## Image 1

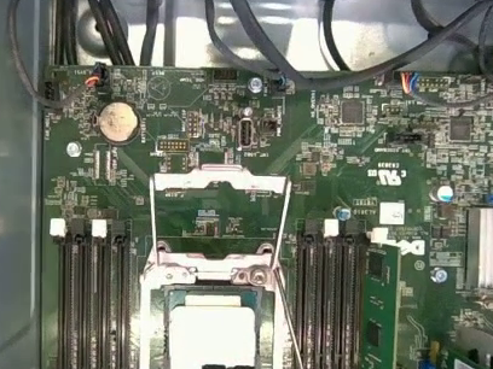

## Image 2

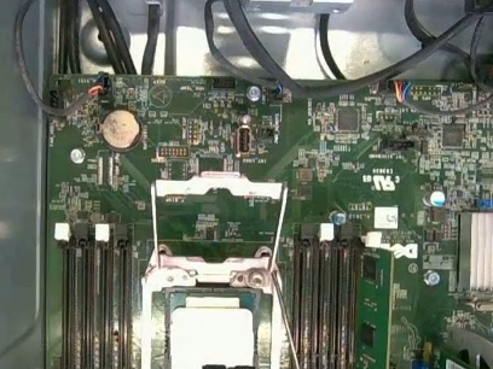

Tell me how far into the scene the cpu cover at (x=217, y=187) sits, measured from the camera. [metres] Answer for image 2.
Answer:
Roughly 0.239 m.
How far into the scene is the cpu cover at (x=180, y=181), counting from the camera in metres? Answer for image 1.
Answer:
That's 0.248 m.
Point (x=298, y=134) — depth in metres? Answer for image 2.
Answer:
Point (x=298, y=134) sits about 0.265 m away.
